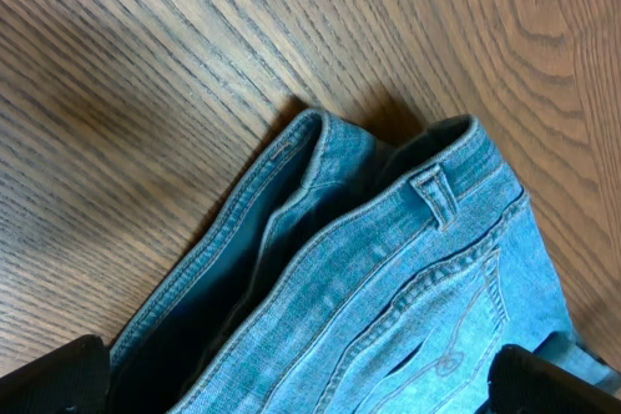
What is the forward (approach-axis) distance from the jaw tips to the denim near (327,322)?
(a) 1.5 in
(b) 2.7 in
b
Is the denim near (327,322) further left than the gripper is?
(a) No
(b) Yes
a
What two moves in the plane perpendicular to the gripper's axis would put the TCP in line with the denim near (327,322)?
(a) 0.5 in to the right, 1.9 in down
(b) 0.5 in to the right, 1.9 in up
a
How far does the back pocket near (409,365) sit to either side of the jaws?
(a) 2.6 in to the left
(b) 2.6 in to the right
b
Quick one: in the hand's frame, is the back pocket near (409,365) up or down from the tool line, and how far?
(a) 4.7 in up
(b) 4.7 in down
b
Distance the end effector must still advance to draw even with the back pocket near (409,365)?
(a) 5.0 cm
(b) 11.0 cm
b
